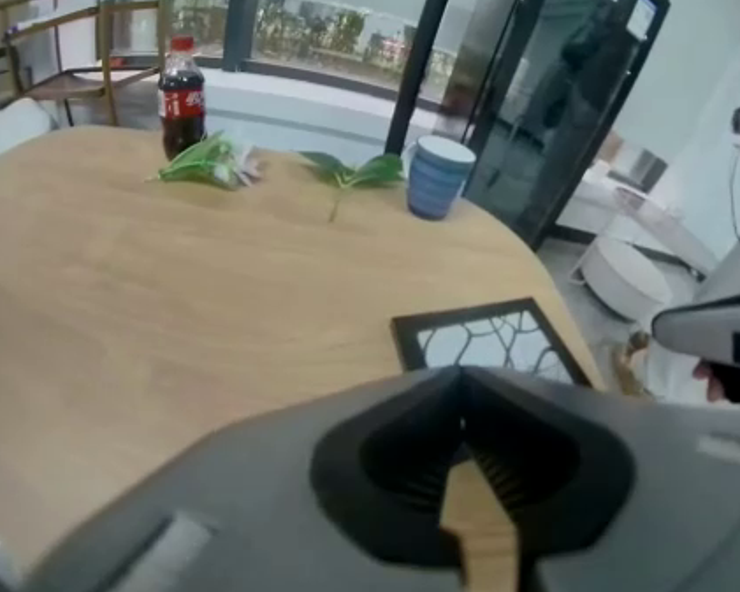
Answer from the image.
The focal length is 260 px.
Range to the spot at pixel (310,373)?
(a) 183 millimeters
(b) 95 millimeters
a
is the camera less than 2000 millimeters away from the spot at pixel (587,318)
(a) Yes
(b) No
a
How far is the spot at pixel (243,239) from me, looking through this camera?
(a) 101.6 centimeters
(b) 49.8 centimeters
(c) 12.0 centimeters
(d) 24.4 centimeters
d
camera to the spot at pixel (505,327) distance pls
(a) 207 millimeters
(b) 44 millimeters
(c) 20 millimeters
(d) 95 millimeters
a
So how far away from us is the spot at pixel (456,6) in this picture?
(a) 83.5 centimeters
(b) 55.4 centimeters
b
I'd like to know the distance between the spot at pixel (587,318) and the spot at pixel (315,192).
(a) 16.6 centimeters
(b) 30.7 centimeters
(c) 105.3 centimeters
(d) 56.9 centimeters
c
